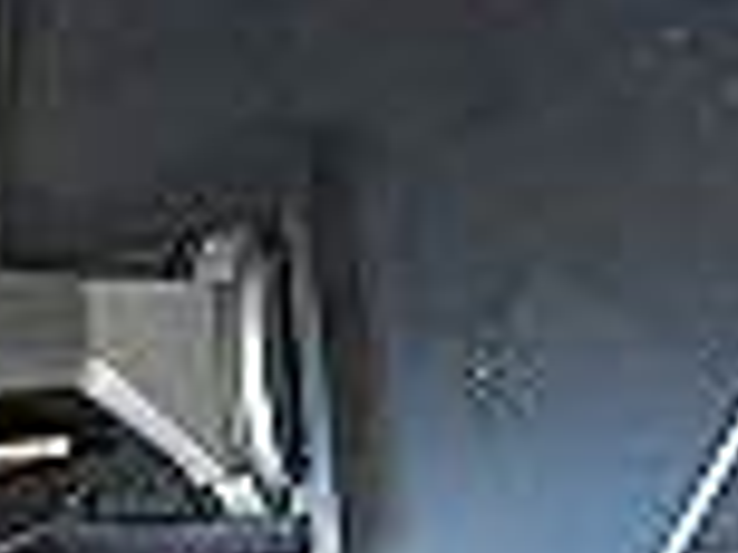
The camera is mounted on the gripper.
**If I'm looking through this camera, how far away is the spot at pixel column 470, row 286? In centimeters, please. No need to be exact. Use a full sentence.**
From the viewpoint of this photo, the spot at pixel column 470, row 286 is 40 cm away.

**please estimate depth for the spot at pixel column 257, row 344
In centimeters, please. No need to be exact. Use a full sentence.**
The spot at pixel column 257, row 344 is at a depth of 32 cm.

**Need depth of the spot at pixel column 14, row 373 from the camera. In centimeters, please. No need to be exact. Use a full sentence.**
The distance from the camera to the spot at pixel column 14, row 373 is 20 cm.

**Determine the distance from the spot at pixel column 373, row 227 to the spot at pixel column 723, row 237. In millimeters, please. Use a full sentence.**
distance from the spot at pixel column 373, row 227 to the spot at pixel column 723, row 237 is roughly 140 mm

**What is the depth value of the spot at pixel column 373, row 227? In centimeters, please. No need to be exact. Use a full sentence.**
From the lens, the spot at pixel column 373, row 227 is about 41 cm away.

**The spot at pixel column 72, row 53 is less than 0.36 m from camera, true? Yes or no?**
no

